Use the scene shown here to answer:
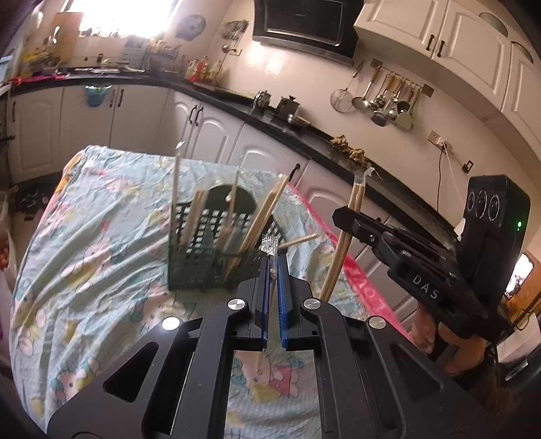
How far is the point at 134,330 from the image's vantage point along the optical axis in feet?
0.677

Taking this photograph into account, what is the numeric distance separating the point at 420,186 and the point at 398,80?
0.675 meters

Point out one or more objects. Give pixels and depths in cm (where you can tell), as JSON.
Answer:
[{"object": "dark green perforated basket", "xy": [203, 266], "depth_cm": 28.1}, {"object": "clear wrapper", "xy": [271, 245]}, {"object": "cartoon-print tablecloth", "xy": [87, 236]}, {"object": "black counter", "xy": [304, 135]}]

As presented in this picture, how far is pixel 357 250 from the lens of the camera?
795 millimetres

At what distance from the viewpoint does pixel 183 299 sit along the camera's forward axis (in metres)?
0.285

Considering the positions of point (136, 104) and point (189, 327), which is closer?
point (189, 327)

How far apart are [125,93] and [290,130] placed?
1124mm

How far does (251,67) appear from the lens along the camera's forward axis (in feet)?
4.670

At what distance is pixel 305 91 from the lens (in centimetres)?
125.3

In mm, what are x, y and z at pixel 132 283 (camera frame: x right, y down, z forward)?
(-215, 106, 261)

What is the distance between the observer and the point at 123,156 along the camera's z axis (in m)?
0.507

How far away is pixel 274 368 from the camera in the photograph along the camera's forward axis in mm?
248

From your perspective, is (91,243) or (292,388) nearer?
(292,388)

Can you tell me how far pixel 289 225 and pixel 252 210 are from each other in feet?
0.849

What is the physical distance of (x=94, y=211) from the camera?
315 mm

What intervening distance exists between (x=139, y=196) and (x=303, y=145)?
2.051 ft

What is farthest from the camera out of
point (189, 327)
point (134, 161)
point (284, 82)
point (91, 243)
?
point (284, 82)

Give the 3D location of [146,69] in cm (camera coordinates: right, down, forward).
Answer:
(-106.9, -125.9, 123.2)
